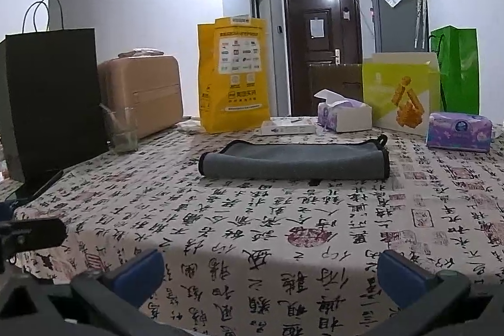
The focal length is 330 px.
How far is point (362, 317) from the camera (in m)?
0.268
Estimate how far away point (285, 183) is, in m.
0.479
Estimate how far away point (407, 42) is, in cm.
298.4
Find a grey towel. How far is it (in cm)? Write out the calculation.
Position in the image: (242, 160)
Edge pixels: (200, 157), (388, 157)
Size in pixels = 388 - 200 = 188 px
Actual size: about 29.0 cm
Distance from the camera = focal length * actual size / size in pixels = 330 * 29.0 / 188 = 50.9 cm
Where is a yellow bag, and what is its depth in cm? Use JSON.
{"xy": [232, 44], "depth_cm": 79.0}
